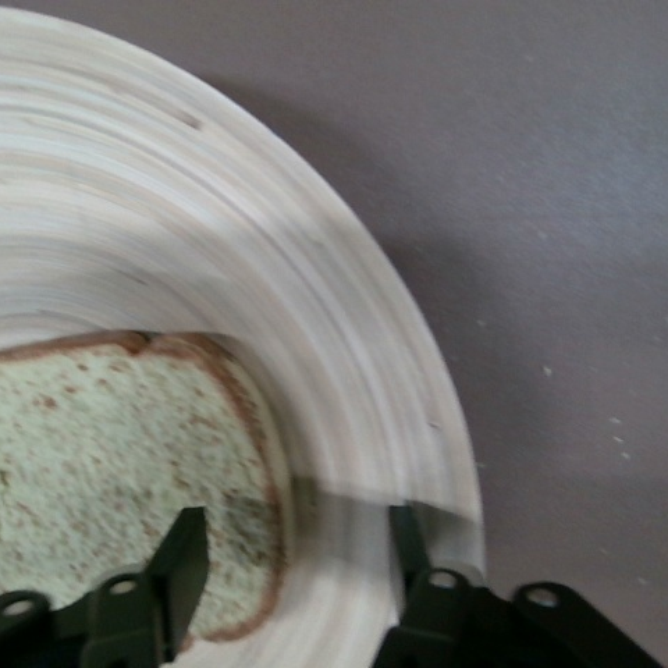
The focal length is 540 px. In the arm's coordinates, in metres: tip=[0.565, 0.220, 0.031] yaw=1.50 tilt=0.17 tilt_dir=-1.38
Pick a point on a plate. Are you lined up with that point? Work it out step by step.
Plate: at (343, 362)
Where the gripper would land: (301, 518)
Gap right in the picture ~ 0.014 m
Gap up in the picture ~ 0.053 m
Picture right, in the arm's axes = (cos(yaw), sin(yaw)) = (cos(1.50), sin(1.50)) = (0.071, 0.997)
Picture up, in the arm's axes = (-sin(yaw), cos(yaw)) = (-0.997, 0.071)
Move = gap right * picture right + gap up * picture up = 0.014 * (0.071, 0.997) + 0.053 * (-0.997, 0.071) = (-0.052, 0.018) m
New position = tip + move = (0.565, 0.220) + (-0.052, 0.018) = (0.513, 0.238) m
Length of the move = sqrt((-0.052)**2 + 0.018**2) = 0.055 m
Lined up (within 0.02 m)? 0.055 >= 0.02, so no
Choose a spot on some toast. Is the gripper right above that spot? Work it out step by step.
Toast: at (50, 459)
Where the gripper would land: (301, 518)
Gap right in the picture ~ -0.081 m
Gap up in the picture ~ 0.018 m
Picture right, in the arm's axes = (cos(yaw), sin(yaw)) = (cos(1.50), sin(1.50)) = (0.071, 0.997)
Picture up, in the arm's axes = (-sin(yaw), cos(yaw)) = (-0.997, 0.071)
Move = gap right * picture right + gap up * picture up = -0.081 * (0.071, 0.997) + 0.018 * (-0.997, 0.071) = (-0.024, -0.079) m
New position = tip + move = (0.565, 0.220) + (-0.024, -0.079) = (0.541, 0.141) m
Length of the move = sqrt((-0.024)**2 + (-0.079)**2) = 0.083 m
Lined up (within 0.02 m)? 0.083 >= 0.02, so no
